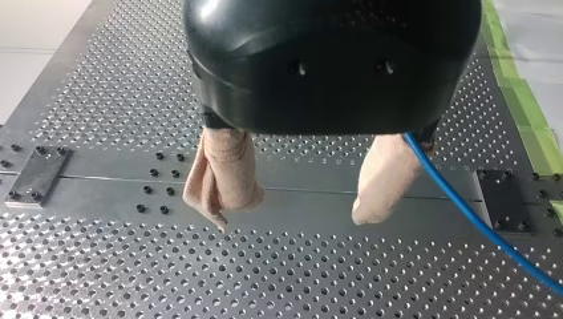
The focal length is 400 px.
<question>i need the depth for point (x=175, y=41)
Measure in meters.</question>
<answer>0.761</answer>
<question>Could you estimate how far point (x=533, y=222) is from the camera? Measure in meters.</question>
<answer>0.513</answer>
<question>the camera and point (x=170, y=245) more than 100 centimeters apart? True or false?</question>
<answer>False.</answer>
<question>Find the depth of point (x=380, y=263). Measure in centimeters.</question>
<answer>47.7</answer>
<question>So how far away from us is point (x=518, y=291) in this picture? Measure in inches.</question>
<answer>18.0</answer>
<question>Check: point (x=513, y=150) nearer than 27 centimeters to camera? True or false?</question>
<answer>False.</answer>
